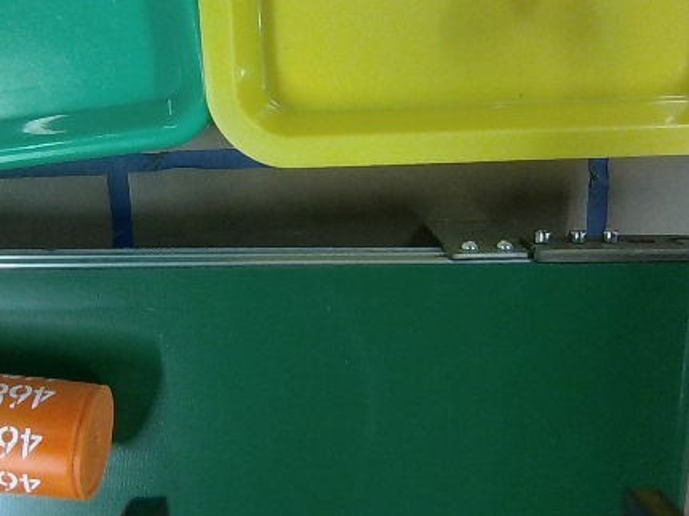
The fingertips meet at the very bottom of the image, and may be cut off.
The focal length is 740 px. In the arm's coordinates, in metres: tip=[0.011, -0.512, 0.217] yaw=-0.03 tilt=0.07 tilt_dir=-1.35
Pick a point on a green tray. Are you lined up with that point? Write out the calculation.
Green tray: pixel (10, 3)
Where the gripper would land: (359, 319)
Offset right in the picture ≈ -0.156 m
Offset up in the picture ≈ 0.136 m
Picture right, in the arm's axes = (cos(yaw), sin(yaw)) = (cos(-0.03), sin(-0.03)) = (1.000, -0.030)
Picture up, in the arm's axes = (-sin(yaw), cos(yaw)) = (0.030, 1.000)
Move = offset right × picture right + offset up × picture up = -0.156 × (1.000, -0.030) + 0.136 × (0.030, 1.000) = (-0.152, 0.141) m
Goal = tip + move = (0.011, -0.512) + (-0.152, 0.141) = (-0.141, -0.371) m
Distance to move = √((-0.152)² + 0.141²) = 0.207 m
Lined up (within 0.02 m)? 0.207 ≥ 0.02, so no
